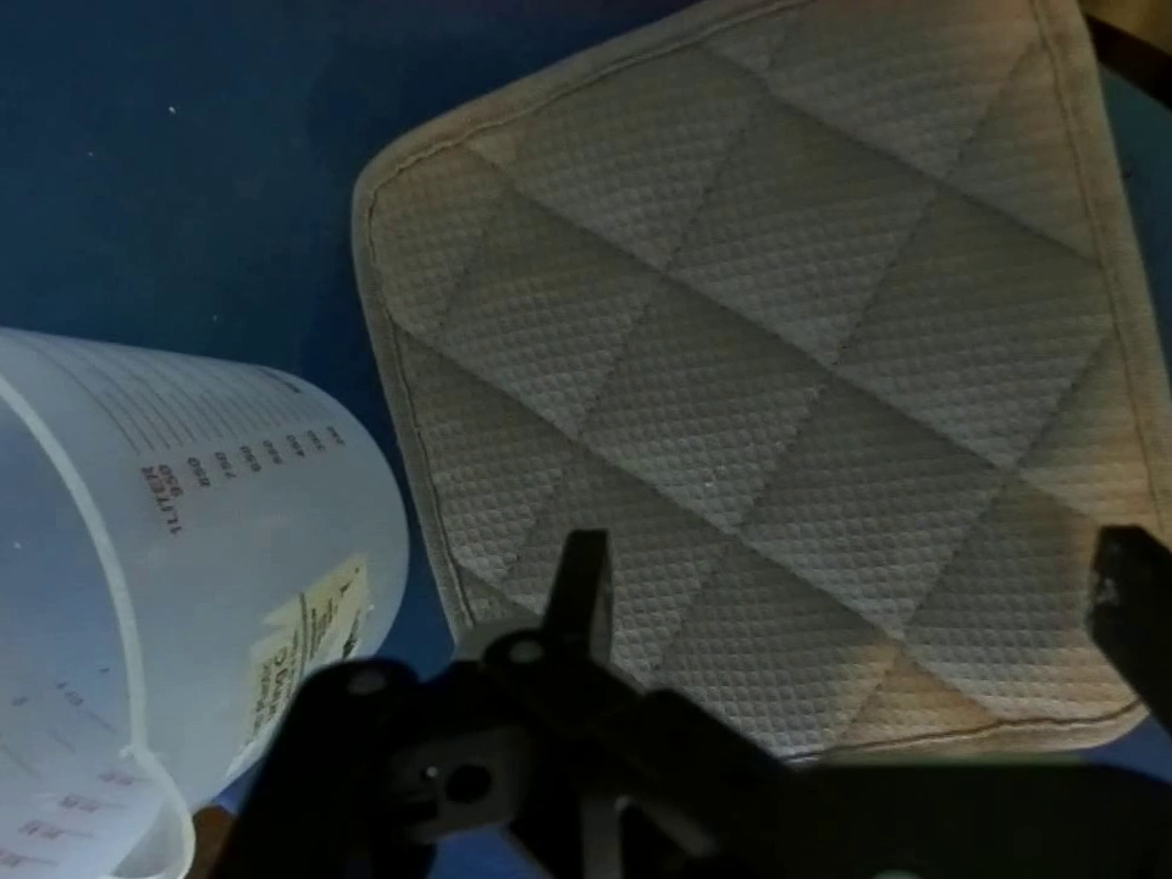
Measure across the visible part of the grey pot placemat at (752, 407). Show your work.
Real size ≈ 21.5 cm
Opposite edges: (409, 485), (1156, 316)
Apparent size = √((1156 − 409)² + (485 − 316)²) = 766 px
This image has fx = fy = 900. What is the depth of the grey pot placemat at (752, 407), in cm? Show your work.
Distance = focal length × real size ÷ apparent size = 900 × 21.5 ÷ 766 = 25.3 cm
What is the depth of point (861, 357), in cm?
24.1
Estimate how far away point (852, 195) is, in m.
0.236
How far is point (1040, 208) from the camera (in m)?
0.225
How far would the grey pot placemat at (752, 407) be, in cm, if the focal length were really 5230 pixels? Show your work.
Distance = focal length × real size ÷ apparent size = 5230 × 21.5 ÷ 766 = 146.8 cm
